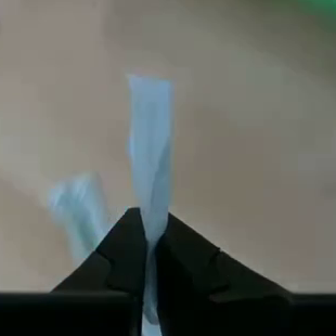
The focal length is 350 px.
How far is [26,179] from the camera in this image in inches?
8.47

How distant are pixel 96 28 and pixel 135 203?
4.05 inches

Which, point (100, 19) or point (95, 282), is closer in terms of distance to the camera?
point (95, 282)

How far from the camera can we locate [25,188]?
0.709 ft

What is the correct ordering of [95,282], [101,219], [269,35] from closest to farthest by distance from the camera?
[95,282]
[269,35]
[101,219]

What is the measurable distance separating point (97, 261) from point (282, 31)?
0.517 feet

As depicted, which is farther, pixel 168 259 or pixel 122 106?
pixel 122 106

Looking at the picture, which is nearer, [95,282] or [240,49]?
[95,282]

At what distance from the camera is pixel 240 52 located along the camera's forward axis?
18.5cm

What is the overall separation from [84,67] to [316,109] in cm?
12.4

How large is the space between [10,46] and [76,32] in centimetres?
4.6

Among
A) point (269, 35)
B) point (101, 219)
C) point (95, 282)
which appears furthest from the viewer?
point (101, 219)

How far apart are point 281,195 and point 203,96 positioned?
0.065m

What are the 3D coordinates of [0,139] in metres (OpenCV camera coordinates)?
(-0.109, -0.019, 0.214)

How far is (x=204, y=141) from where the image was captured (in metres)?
0.195

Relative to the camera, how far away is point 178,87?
0.193 meters

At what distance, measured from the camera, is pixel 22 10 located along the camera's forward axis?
7.89 inches

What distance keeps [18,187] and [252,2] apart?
0.564ft

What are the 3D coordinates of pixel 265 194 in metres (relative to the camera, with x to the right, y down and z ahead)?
(0.050, 0.014, 0.193)

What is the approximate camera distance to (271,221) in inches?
7.68

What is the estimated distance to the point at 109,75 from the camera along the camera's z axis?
0.198 meters

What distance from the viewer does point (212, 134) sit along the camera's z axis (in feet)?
0.635

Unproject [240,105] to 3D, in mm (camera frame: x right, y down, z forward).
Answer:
(37, -32, 189)
